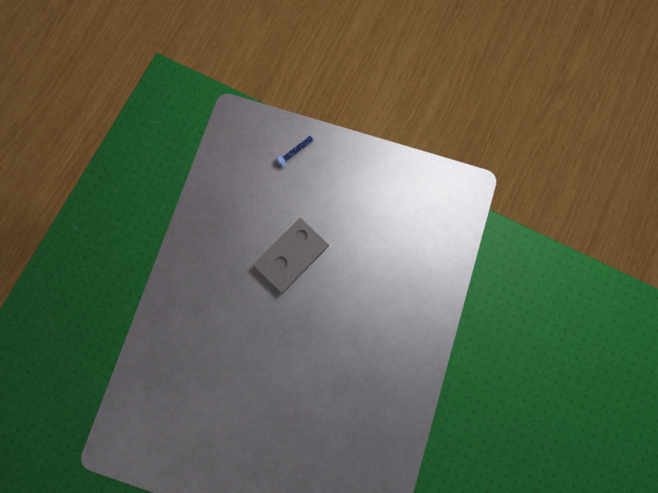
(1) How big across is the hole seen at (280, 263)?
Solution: 1.5 cm
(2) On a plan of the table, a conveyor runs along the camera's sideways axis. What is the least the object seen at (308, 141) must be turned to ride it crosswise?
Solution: 52 deg
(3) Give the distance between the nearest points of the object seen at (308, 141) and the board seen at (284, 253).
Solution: 6.7 cm
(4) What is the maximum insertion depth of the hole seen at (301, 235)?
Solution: 0.4 cm
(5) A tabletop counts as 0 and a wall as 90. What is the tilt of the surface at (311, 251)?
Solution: 0 deg
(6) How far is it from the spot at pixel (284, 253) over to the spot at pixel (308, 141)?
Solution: 14.0 cm
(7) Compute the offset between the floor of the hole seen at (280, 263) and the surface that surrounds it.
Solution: 0.4 cm
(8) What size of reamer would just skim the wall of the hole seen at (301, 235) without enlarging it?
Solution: 1.4 cm
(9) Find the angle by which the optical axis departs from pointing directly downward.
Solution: 9 deg
